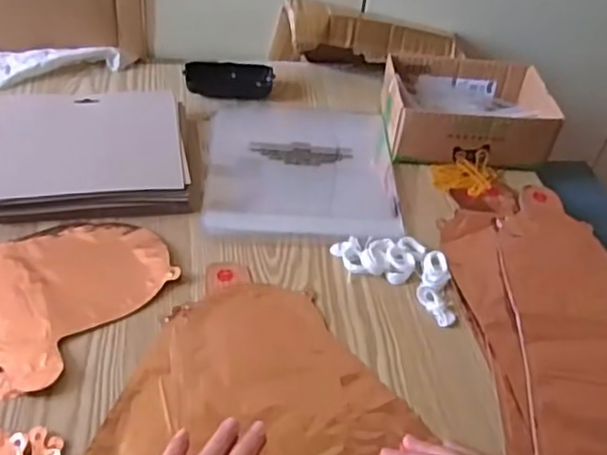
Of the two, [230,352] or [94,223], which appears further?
[94,223]

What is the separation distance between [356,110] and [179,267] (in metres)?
0.338

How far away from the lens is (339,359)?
53.1cm

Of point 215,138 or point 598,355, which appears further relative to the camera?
point 215,138

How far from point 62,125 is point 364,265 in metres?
0.362

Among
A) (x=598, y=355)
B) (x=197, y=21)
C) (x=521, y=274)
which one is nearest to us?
(x=598, y=355)

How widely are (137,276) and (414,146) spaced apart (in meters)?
0.340

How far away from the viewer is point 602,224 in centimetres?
67.9

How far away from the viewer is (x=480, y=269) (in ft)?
2.015

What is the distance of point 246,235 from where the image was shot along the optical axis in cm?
62.4

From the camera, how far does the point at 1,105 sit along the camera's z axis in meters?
0.666

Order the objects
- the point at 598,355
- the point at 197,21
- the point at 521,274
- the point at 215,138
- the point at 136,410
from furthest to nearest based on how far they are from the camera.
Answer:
the point at 197,21 > the point at 215,138 > the point at 521,274 > the point at 598,355 > the point at 136,410

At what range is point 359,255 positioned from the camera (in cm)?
60.0

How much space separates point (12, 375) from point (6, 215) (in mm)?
191

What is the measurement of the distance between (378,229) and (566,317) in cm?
19.3

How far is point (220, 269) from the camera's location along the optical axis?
1.927 ft

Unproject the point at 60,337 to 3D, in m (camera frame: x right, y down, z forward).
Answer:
(-0.200, 0.090, 0.514)

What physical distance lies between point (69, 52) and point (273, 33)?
0.267 meters

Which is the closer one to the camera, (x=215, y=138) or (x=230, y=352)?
(x=230, y=352)

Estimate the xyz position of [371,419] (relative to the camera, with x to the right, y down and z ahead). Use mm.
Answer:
(53, 149, 491)

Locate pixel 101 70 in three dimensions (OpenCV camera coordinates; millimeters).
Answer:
(-262, -204, 811)

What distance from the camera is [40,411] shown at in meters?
0.471

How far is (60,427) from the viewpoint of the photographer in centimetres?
46.2
